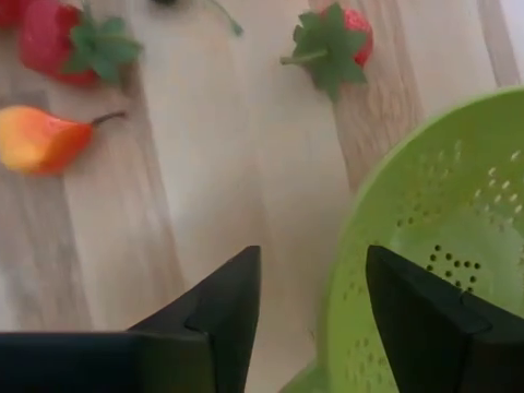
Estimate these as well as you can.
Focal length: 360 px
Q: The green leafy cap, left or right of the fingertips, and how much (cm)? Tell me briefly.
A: Maybe 0.9 centimeters right.
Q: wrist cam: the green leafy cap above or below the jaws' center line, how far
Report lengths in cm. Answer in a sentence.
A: Offset is 6.8 centimeters up.
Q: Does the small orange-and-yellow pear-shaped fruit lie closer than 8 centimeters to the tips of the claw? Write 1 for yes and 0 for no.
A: 0
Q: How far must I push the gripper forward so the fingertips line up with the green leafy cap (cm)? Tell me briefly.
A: Roughly 6.5 centimeters.
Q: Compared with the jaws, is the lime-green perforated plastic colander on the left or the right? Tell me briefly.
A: Easy: right.
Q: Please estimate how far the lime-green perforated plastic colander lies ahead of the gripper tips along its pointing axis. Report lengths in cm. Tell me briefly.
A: Around 5.5 centimeters to go.
